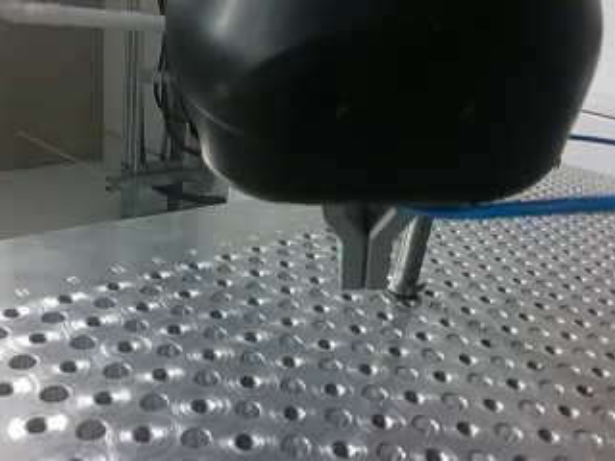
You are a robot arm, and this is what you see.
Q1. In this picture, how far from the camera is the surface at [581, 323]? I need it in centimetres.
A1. Somewhere near 27.8 centimetres.

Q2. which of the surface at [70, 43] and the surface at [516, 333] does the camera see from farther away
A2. It's the surface at [70, 43].

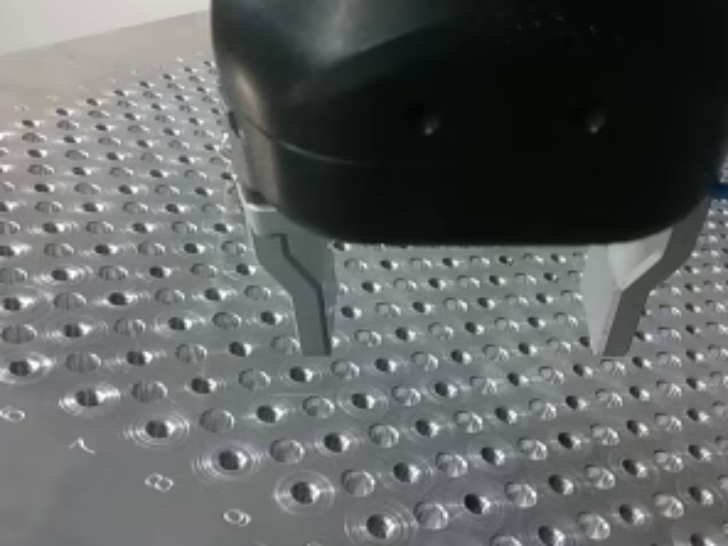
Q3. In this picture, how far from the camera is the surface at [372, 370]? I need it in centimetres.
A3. Somewhere near 22.8 centimetres.

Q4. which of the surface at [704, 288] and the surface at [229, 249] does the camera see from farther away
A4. It's the surface at [704, 288].

